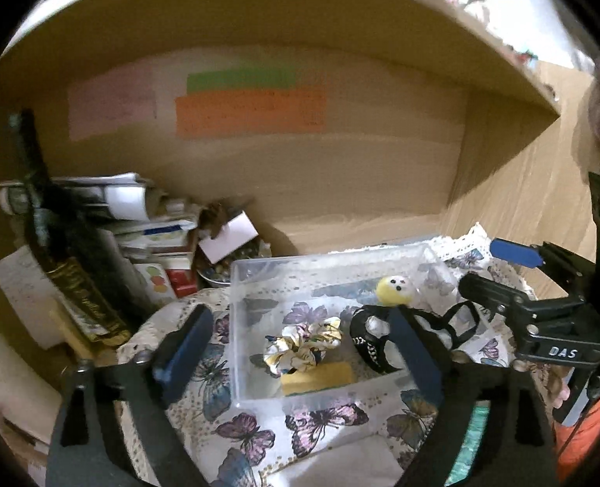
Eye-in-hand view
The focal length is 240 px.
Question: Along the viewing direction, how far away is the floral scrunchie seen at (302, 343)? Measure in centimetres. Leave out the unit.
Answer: 20.5

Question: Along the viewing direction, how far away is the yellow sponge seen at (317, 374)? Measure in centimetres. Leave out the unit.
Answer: 19.8

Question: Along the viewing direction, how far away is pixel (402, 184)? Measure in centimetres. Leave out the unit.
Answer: 34.8

